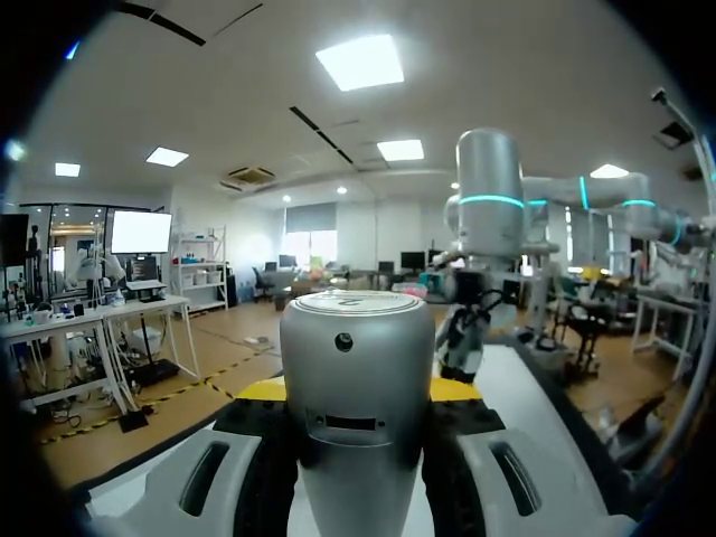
camera-to-spot at pixel <269, 139> distance (m): 2.6
camera depth of the spot at pixel <226, 261> (m): 4.7
z offset the spot at pixel <345, 200> from the spot at pixel <255, 172> (m): 1.7
